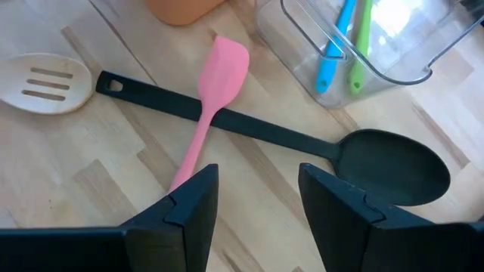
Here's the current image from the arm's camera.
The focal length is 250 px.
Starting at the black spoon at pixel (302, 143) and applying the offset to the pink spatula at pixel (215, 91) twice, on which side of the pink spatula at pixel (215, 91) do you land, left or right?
left
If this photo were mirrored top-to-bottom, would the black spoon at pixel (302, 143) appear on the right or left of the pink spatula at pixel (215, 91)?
right
